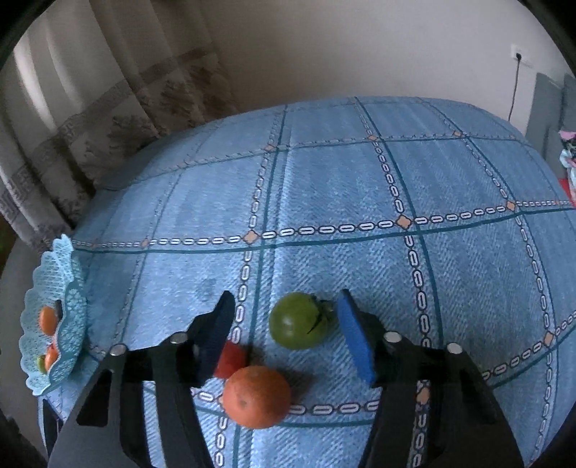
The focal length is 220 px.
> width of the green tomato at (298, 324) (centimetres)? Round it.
3 centimetres
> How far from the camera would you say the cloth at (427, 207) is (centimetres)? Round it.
16 centimetres
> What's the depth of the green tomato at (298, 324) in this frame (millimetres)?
113 millimetres
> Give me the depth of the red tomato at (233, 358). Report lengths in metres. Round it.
0.11 metres
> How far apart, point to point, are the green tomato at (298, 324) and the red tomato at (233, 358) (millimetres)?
45 millimetres
